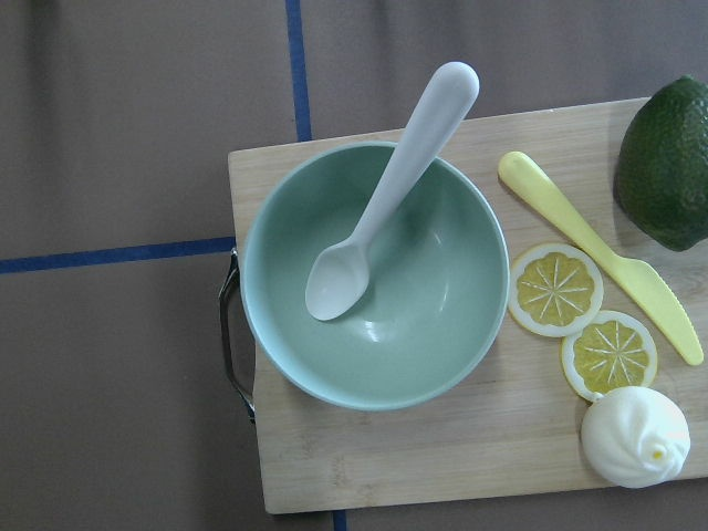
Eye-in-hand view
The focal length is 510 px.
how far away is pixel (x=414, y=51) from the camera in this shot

About 34.4 cm.

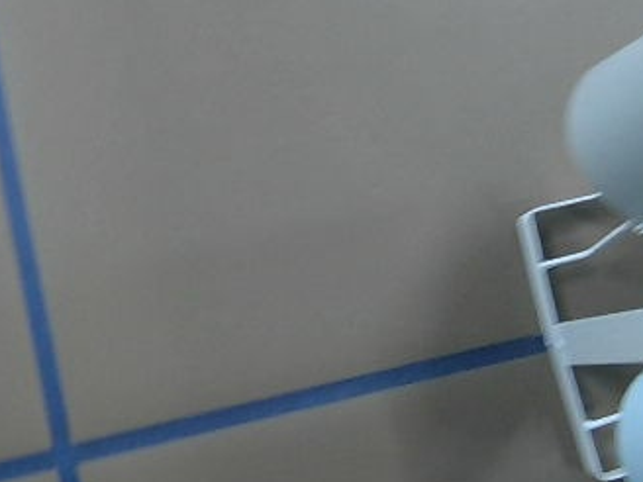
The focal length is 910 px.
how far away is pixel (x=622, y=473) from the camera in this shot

About 44.0 cm.

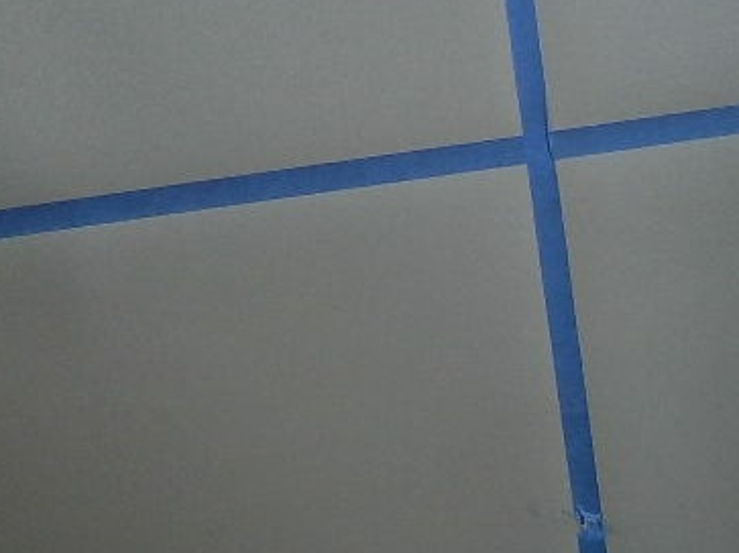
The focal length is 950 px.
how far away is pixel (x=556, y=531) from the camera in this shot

About 33.6 cm.

